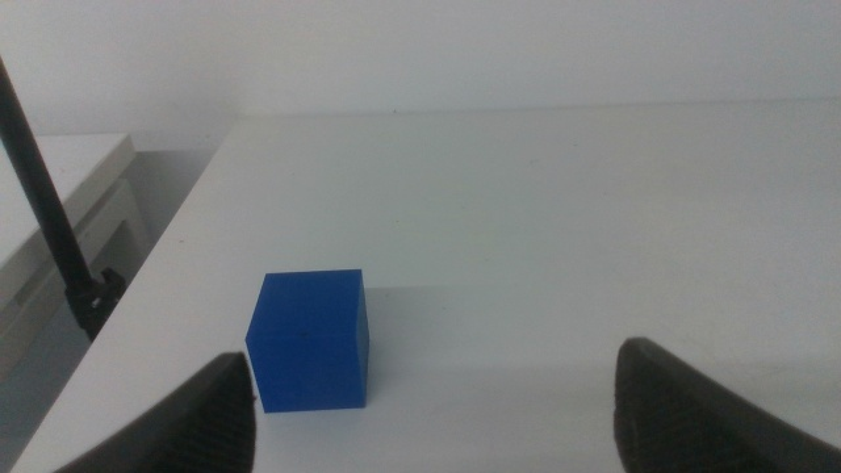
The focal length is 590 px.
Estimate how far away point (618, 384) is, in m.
0.12
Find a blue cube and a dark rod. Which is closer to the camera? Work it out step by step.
Blue cube: pixel (310, 339), depth: about 26.8 cm
Dark rod: pixel (46, 210), depth: about 40.7 cm
Compare the depths: 26.8 < 40.7
Closer: blue cube
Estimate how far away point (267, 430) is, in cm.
29.0
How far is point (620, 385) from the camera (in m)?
0.12
